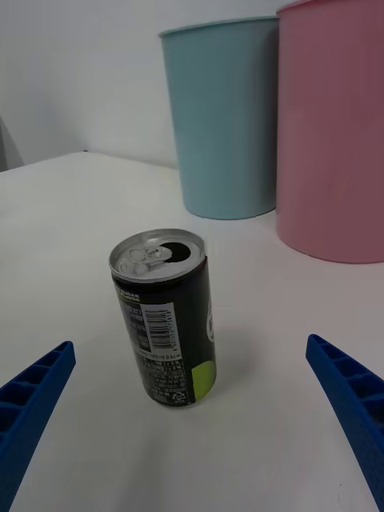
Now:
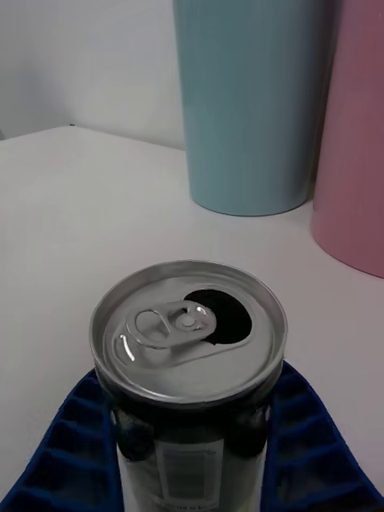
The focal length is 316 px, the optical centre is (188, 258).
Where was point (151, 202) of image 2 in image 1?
[151, 211]
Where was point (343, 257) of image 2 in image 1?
[296, 246]
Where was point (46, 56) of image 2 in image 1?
[64, 93]
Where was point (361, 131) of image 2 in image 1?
[296, 151]
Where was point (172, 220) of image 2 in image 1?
[167, 224]
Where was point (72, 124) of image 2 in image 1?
[85, 150]
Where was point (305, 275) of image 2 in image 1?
[265, 260]
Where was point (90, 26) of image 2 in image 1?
[102, 69]
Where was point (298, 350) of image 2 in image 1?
[251, 306]
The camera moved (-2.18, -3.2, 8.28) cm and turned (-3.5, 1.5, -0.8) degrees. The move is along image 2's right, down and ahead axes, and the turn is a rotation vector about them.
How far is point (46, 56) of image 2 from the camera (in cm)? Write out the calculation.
Same point in image 1: (64, 93)
Lens distortion: too large to triangulate
Estimated depth ~ 74.1 cm
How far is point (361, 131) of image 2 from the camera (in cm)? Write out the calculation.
Same point in image 1: (296, 151)
Lens distortion: small
With the camera's turn undone = (296, 151) rotated by (3.5, -1.5, 0.8) degrees = (291, 132)
Shift in x = 291 - 361 = -70 px
Pixels from centre = 291 - 188 = 103 px
Depth = (focal length * move right - pixels from centre * move ahead) / shift = (316 * (-2.18) - 103 * 8.28) / (-70) = (-688.88 - 852.84) / (-70) = -1541.72 / (-70) = 22.0 cm
